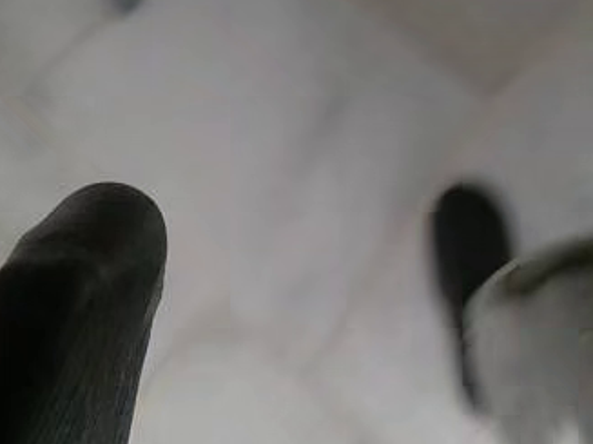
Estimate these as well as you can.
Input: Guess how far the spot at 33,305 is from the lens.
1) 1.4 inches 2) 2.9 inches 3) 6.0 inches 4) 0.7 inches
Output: 2
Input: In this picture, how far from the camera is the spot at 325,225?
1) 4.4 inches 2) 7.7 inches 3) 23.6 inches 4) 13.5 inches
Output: 3
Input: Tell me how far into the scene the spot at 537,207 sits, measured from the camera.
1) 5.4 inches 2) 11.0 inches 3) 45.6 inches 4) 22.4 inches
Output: 4
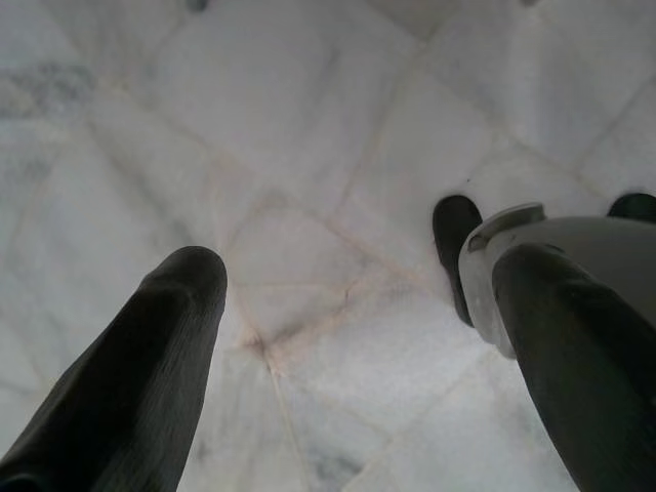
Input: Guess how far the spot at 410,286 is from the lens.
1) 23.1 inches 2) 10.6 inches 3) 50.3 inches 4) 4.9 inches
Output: 1
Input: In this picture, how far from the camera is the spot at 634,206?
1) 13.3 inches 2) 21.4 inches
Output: 2
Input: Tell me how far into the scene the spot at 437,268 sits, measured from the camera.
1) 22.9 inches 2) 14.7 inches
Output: 1
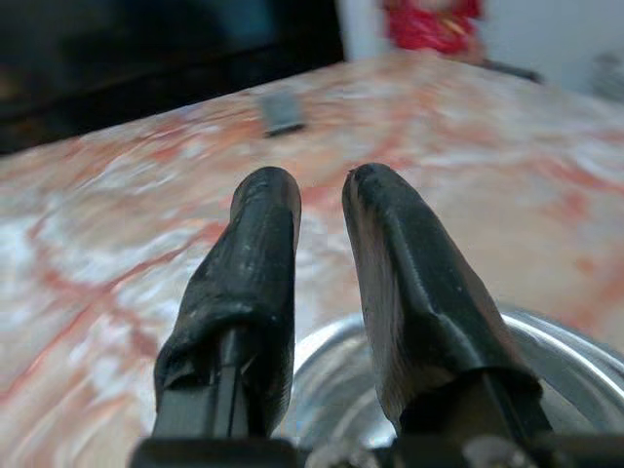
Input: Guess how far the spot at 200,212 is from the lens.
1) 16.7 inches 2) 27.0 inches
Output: 1
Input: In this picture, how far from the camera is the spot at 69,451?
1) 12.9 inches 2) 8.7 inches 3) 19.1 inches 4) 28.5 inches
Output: 2
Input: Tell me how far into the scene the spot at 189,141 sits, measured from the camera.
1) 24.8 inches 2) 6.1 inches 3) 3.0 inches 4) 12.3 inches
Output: 1
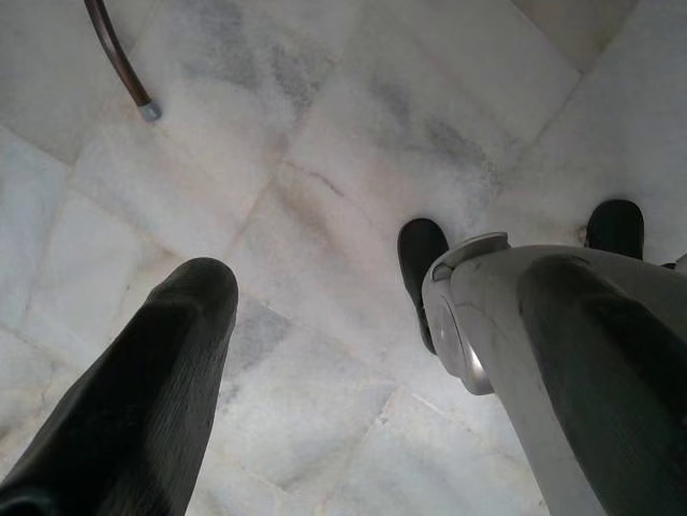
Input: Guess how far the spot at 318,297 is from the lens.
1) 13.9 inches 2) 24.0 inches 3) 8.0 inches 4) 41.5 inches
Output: 2
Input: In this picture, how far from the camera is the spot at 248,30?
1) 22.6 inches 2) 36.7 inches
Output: 1
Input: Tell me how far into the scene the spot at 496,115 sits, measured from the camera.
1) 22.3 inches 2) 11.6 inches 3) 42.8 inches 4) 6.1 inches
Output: 1
